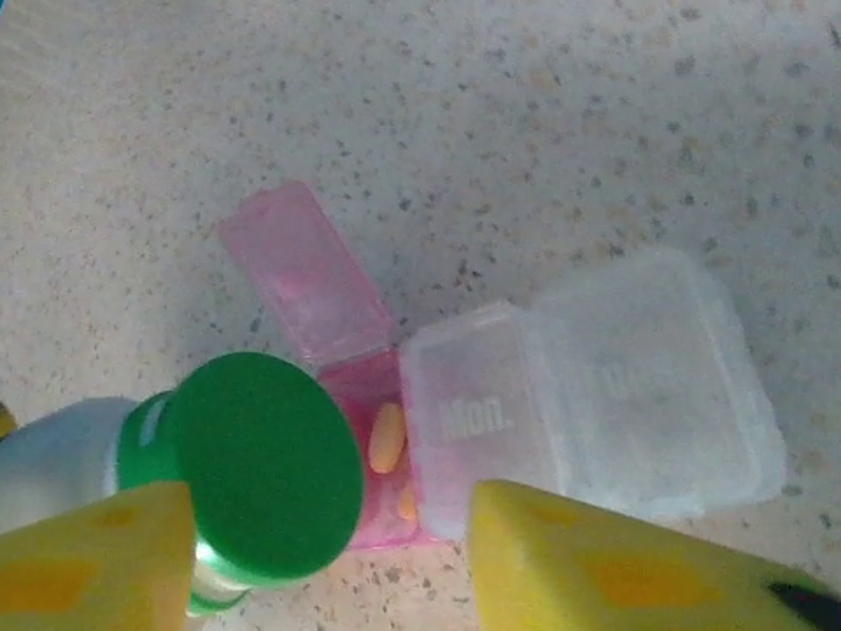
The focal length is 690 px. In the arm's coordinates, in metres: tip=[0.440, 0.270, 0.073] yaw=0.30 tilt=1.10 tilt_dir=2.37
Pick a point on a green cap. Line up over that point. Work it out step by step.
Green cap: at (265, 460)
Going straight down, the gripper lands at: (543, 534)
Error right in the image ≈ -0.018 m
Error up in the image ≈ 0.010 m
Image right, in the arm's axes = (cos(yaw), sin(yaw)) = (cos(0.30), sin(0.30)) = (0.955, 0.296)
Image up, in the arm's axes = (-sin(yaw), cos(yaw)) = (-0.296, 0.955)
Move = error right × image right + error up × image up = -0.018 × (0.955, 0.296) + 0.010 × (-0.296, 0.955) = (-0.020, 0.004) m
New position = tip + move = (0.440, 0.270) + (-0.020, 0.004) = (0.420, 0.274) m
Distance to move = √((-0.020)² + 0.004²) = 0.02040 m
Lined up to begin with (within 0.02 m)? 0.02040 ≥ 0.02, so no
